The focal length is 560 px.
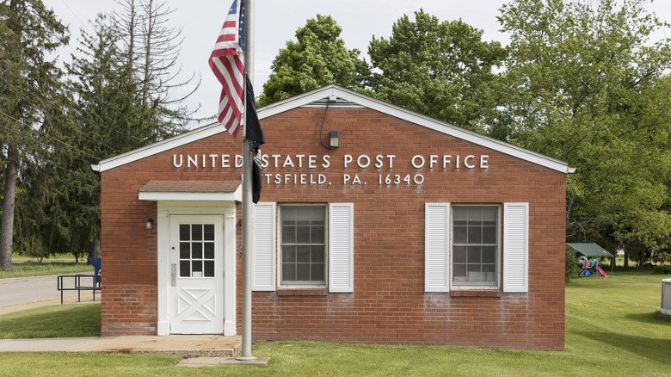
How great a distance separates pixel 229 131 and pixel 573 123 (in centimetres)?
2259

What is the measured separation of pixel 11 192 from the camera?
3225 centimetres

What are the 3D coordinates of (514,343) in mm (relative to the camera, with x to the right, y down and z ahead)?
(3248, 2796, 10227)

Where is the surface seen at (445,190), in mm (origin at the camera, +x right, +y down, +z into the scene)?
(2007, 39, 10336)

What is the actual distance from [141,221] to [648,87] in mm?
29132

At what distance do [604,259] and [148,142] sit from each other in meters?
44.5

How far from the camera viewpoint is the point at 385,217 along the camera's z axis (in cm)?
1032

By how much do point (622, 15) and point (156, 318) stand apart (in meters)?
29.0

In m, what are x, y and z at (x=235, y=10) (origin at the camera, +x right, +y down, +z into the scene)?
(-1.40, -2.49, 7.91)

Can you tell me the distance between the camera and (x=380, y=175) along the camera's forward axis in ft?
34.0

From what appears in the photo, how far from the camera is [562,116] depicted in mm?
26562

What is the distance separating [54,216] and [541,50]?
31.1 meters

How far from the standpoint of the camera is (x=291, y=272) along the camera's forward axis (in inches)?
412

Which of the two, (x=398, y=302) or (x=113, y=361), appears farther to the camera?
(x=398, y=302)

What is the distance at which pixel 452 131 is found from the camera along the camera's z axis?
34.0 feet

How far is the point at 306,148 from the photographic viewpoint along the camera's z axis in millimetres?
10391

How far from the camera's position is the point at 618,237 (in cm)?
3238

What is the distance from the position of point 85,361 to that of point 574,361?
769cm

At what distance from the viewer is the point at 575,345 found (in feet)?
37.0

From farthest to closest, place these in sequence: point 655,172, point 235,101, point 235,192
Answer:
point 655,172, point 235,192, point 235,101

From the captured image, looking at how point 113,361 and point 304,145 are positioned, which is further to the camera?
point 304,145

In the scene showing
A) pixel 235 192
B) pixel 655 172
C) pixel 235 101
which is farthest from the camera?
pixel 655 172

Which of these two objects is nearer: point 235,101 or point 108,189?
point 235,101
